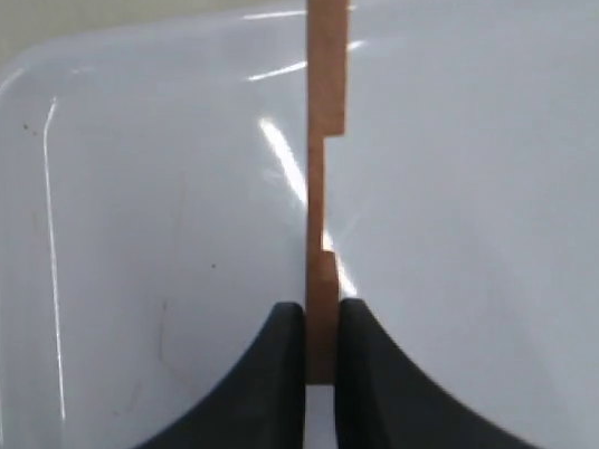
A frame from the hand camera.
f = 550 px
The distance from the camera to the spot at (457, 57) is 0.180 m.
The spot at (38, 152) lies at roughly 0.175 m from the camera.
The spot at (526, 171) sits 0.174 m from the camera.
